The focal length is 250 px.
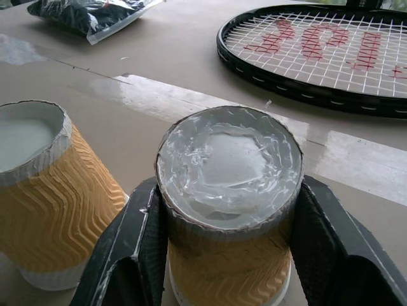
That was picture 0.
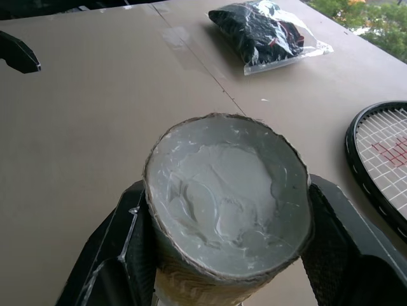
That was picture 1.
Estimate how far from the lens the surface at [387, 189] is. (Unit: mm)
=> 284 millimetres
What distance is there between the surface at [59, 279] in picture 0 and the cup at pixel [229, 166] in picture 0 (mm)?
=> 111 millimetres
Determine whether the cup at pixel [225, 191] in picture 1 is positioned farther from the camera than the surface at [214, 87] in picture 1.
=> No
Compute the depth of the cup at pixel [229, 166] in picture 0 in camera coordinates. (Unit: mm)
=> 83 millimetres
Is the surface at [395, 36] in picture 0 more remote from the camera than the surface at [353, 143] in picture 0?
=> Yes
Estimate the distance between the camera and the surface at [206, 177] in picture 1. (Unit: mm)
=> 79 millimetres
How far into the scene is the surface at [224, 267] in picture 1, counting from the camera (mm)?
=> 64 millimetres
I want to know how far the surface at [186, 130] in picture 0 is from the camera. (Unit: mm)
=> 92 millimetres
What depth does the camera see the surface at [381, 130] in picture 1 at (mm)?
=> 343 millimetres
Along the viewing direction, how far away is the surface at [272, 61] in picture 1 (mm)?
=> 412 millimetres
